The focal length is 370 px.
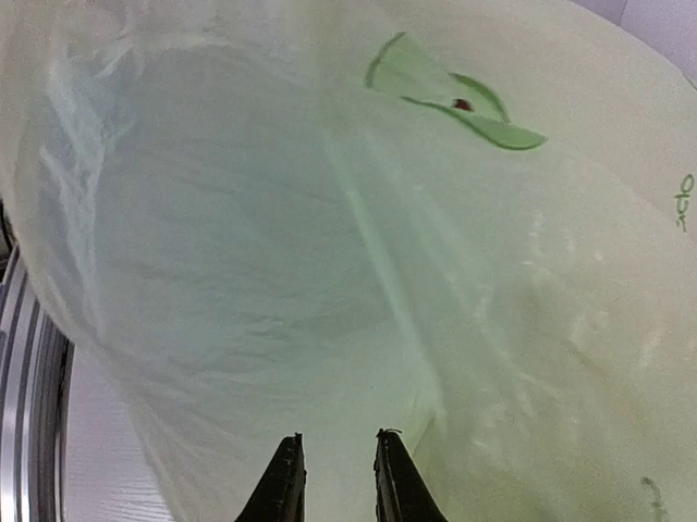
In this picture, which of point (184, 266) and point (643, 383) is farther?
point (184, 266)

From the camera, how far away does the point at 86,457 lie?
0.628ft

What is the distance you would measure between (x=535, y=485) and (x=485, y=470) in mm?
32

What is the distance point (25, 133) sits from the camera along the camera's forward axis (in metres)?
0.264

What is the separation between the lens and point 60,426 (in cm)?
20.3

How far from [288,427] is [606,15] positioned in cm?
69.0

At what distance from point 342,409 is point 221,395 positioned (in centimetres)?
7.4

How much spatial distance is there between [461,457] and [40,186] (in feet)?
1.402

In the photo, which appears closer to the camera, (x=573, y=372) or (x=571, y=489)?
(x=571, y=489)

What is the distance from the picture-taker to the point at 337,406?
20.1 cm

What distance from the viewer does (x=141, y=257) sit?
26.7 centimetres

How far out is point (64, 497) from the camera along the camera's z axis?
17.5 cm

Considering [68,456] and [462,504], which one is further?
[68,456]

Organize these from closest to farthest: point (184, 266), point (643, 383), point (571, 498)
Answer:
point (571, 498)
point (643, 383)
point (184, 266)

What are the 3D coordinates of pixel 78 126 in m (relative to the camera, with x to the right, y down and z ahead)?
(-0.278, -0.144, 0.313)

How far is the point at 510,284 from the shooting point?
0.225 m

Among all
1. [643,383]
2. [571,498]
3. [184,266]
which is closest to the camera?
[571,498]

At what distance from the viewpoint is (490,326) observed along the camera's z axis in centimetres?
21.6

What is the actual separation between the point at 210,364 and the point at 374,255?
0.129 metres

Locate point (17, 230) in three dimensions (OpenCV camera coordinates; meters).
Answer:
(-0.326, -0.032, 0.280)

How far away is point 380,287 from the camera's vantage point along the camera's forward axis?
23.8 cm

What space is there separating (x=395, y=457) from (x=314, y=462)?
0.426 feet

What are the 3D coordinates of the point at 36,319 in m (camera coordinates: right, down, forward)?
(-0.258, 0.049, 0.243)
